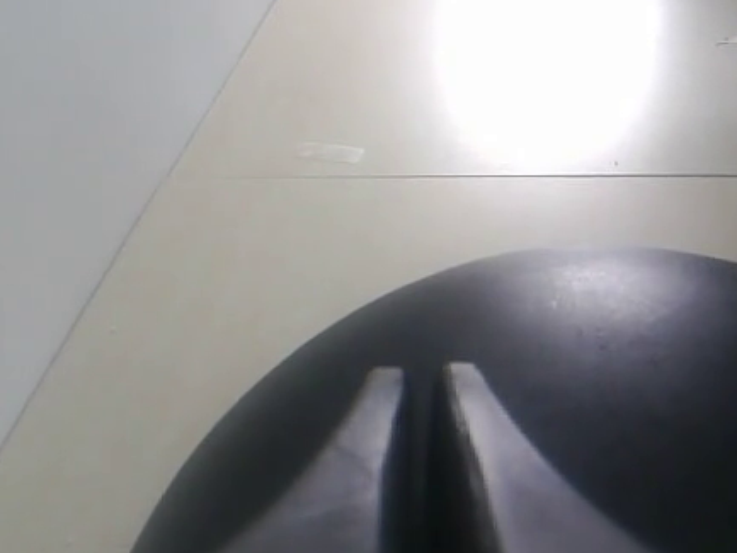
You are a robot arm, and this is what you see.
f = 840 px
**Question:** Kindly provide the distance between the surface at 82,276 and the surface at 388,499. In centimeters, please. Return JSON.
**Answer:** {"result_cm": 67.3}

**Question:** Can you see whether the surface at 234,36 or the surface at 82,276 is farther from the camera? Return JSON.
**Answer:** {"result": "surface at 234,36"}

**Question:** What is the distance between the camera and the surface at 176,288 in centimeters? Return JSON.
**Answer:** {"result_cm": 72.0}

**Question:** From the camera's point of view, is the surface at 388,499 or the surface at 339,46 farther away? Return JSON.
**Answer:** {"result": "surface at 339,46"}

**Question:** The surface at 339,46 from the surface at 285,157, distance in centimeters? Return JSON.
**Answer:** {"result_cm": 22.0}

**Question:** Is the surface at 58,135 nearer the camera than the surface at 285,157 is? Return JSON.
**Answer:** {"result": true}

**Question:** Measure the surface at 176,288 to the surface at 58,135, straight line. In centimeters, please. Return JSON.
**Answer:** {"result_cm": 15.3}

